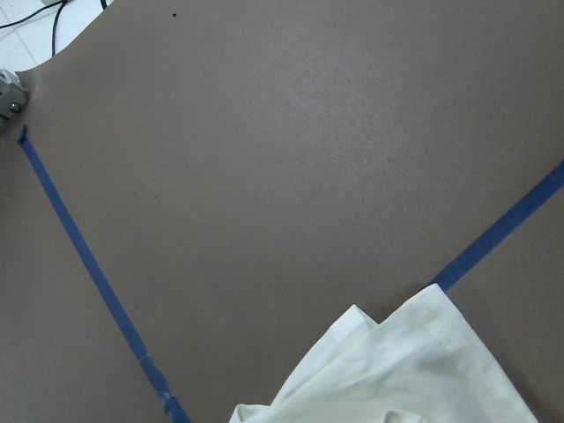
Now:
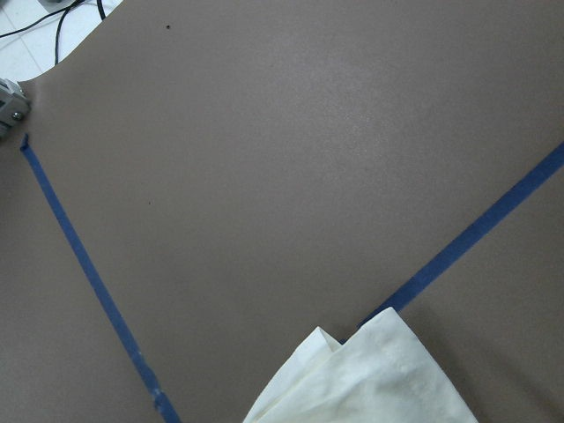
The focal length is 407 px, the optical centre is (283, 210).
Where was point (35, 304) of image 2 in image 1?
[34, 304]
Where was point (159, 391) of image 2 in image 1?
[169, 395]
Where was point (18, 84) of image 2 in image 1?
[15, 74]
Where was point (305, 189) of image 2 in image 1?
[323, 181]
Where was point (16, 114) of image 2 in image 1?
[13, 105]
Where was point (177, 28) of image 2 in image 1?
[184, 16]
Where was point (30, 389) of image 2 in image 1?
[29, 394]
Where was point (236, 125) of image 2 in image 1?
[248, 116]
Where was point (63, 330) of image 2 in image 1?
[64, 332]
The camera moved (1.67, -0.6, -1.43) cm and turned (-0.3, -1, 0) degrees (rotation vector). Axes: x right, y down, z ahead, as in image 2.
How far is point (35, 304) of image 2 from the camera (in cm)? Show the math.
In image 1: (34, 304)
Lens distortion: small
With the camera's turn undone = (34, 304) rotated by (0.3, 1, 0) degrees = (44, 301)
Shift in x = 44 - 35 = 9 px, too small to triangulate
Depth by eye ≈ 34.7 cm
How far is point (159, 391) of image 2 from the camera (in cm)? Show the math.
In image 1: (169, 395)
Lens distortion: small
With the camera's turn undone = (169, 395) rotated by (0.3, 1, 0) degrees = (177, 392)
Shift in x = 177 - 159 = 18 px
Pixels from centre = 177 - 283 = -106 px
Depth = (focal length · move right - pixels from centre · move ahead) / shift = (407 · 1.67 - (-106) · (-1.43)) / 18 = (679.69 - 151.58) / 18 = 528.11 / 18 = 29.3 cm
